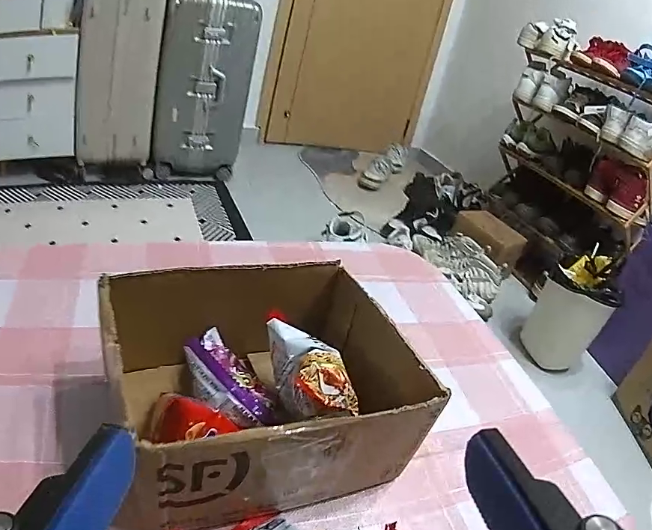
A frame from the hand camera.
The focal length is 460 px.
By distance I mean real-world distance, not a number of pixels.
Quick check: how far is the spot at 354,118 from the spot at 264,362? -> approx. 2.91 m
Quick check: how far is the spot at 224,29 from the spot at 328,255? -> approx. 1.59 m
Quick check: how far is the spot at 402,323 from the spot at 482,55? -> approx. 2.81 m
How do the spot at 224,29 and the spot at 402,323 compare, which is closer to the camera? -> the spot at 402,323
